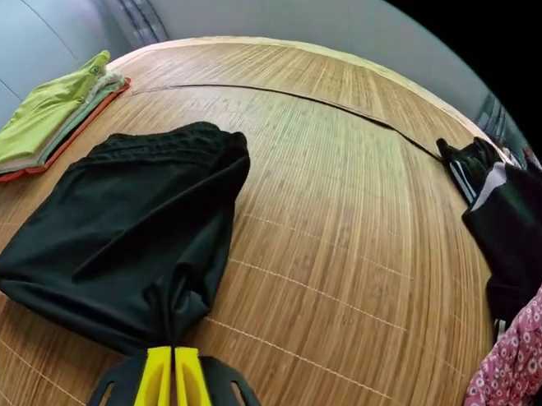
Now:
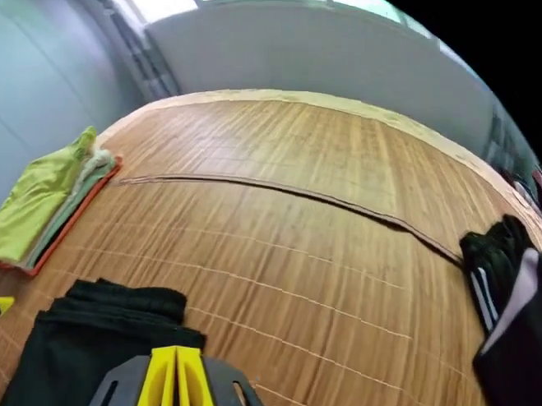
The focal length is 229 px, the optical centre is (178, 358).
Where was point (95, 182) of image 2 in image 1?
[106, 95]
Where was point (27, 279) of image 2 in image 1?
[37, 175]
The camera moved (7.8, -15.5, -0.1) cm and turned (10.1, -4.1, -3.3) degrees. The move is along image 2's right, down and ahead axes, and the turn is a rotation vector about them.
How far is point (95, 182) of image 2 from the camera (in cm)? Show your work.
In image 1: (106, 95)
Lens distortion: too large to triangulate
Depth ≈ 41.1 cm
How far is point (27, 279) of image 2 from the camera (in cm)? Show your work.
In image 1: (37, 175)
Lens distortion: too large to triangulate
Depth ≈ 40.6 cm
